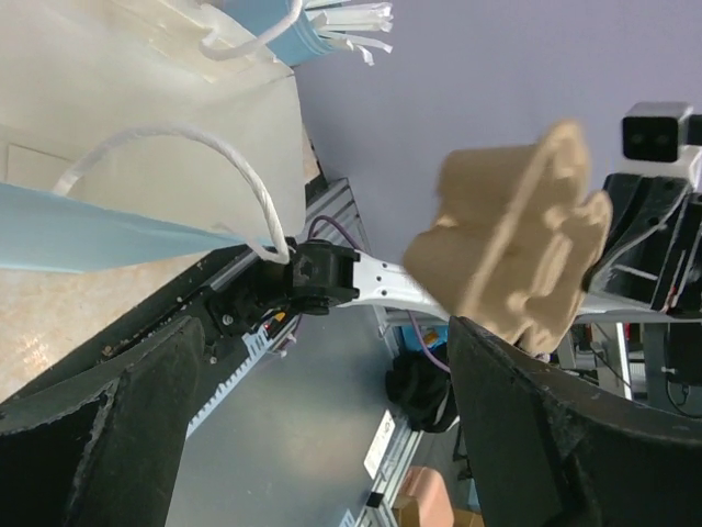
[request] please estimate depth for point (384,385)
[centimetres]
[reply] 94.5
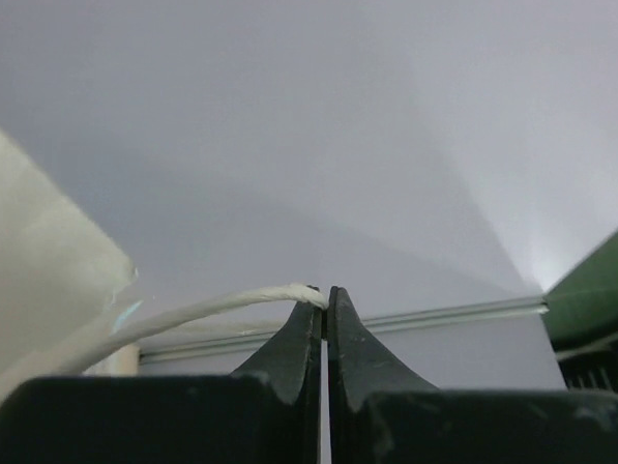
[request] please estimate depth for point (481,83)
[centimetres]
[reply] 40.1
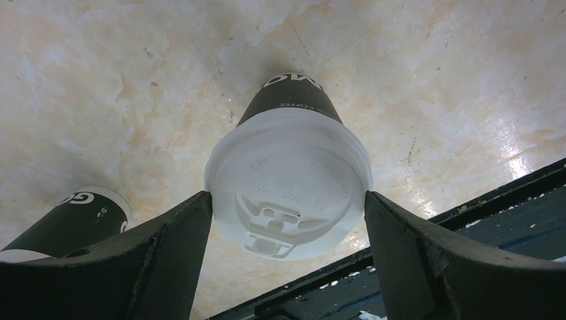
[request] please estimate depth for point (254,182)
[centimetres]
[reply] 14.0
